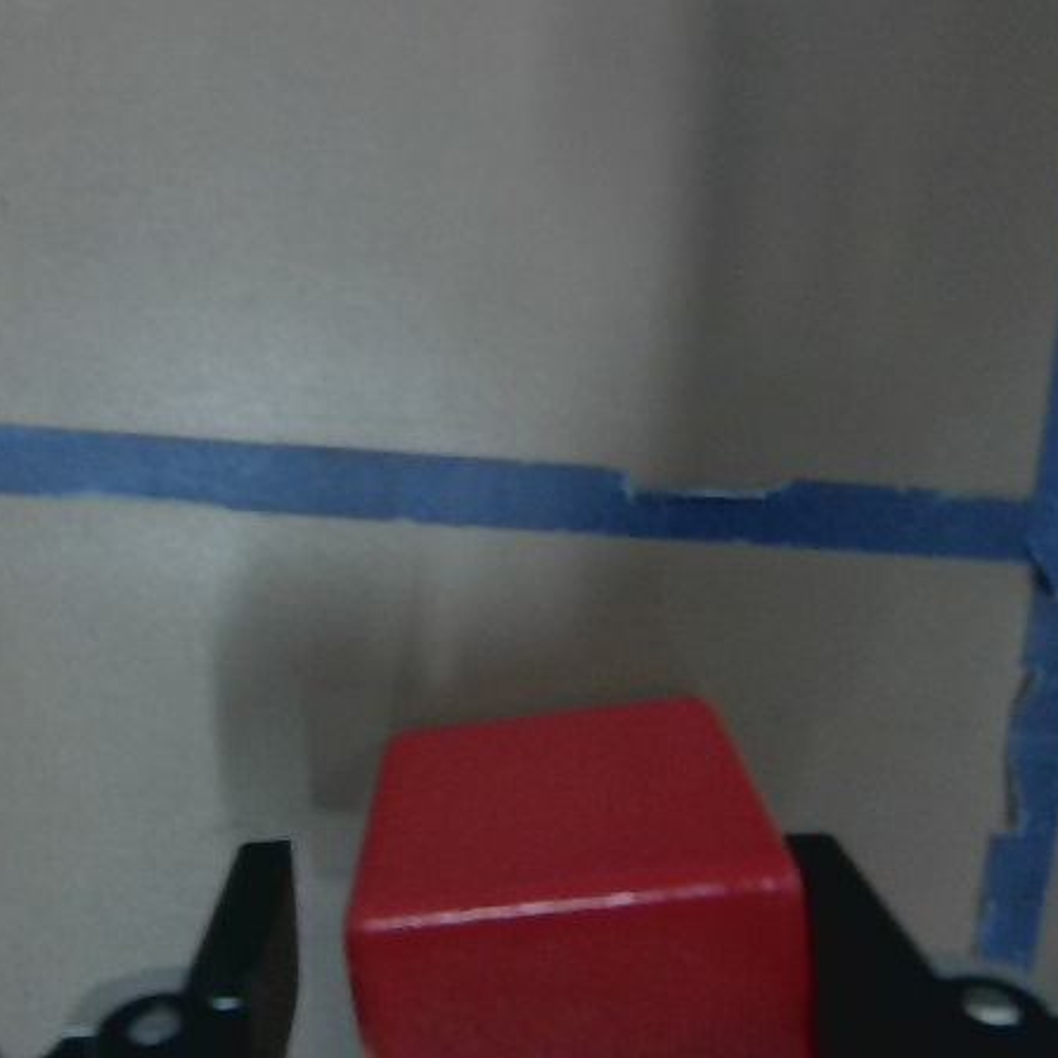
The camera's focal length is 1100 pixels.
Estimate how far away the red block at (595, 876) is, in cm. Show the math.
Real size ~ 4.7 cm
Opposite edges: (356, 876), (798, 876)
Size in pixels = 798 - 356 = 442 px
Distance = focal length * real size / size in pixels = 1100 * 4.7 / 442 = 11.7 cm
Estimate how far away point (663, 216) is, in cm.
14.7
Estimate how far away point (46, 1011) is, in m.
0.17
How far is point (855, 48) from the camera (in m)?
0.14
